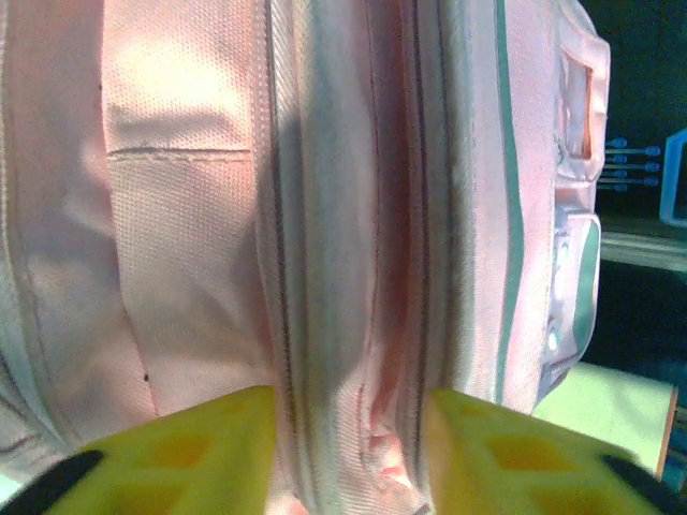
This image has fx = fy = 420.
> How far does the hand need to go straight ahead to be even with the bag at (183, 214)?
1.2 cm.
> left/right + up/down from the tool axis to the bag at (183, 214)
3.4 cm to the left, 4.2 cm up.
